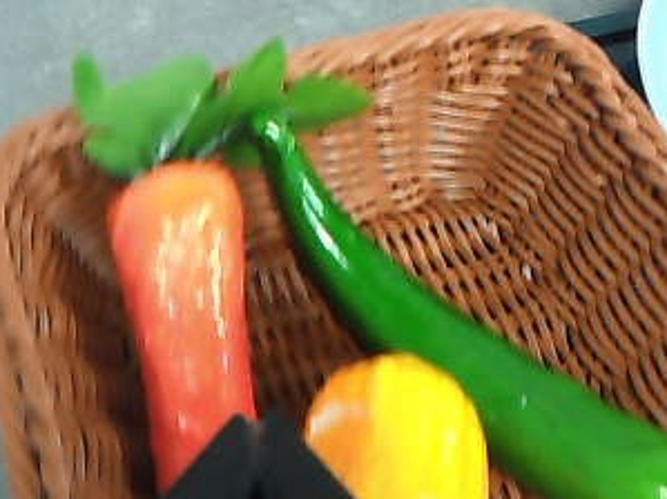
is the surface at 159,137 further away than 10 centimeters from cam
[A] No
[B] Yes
[B]
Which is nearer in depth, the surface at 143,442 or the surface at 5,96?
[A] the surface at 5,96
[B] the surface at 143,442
[B]
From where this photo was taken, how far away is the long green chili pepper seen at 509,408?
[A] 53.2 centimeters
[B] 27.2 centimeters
[B]
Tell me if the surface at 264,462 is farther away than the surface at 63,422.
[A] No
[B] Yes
[A]
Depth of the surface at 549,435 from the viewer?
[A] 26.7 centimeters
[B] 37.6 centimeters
[A]
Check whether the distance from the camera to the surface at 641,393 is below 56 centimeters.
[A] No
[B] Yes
[B]
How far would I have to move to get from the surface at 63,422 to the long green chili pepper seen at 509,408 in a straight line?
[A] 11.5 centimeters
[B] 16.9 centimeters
[A]
